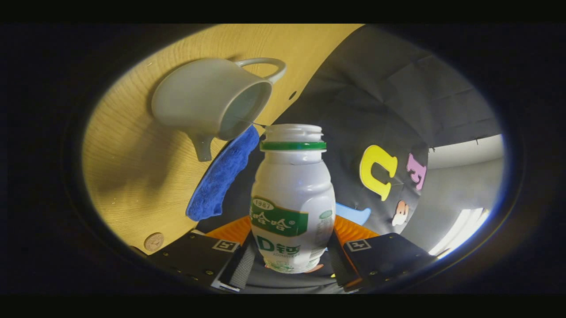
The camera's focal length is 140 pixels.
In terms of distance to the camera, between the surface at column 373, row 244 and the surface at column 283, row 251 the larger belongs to the surface at column 283, row 251.
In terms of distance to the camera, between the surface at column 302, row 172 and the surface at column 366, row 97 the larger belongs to the surface at column 366, row 97.
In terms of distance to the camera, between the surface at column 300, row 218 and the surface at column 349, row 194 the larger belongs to the surface at column 349, row 194.
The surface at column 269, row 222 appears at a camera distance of 8 centimeters.
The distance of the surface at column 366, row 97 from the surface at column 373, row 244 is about 86 centimeters.
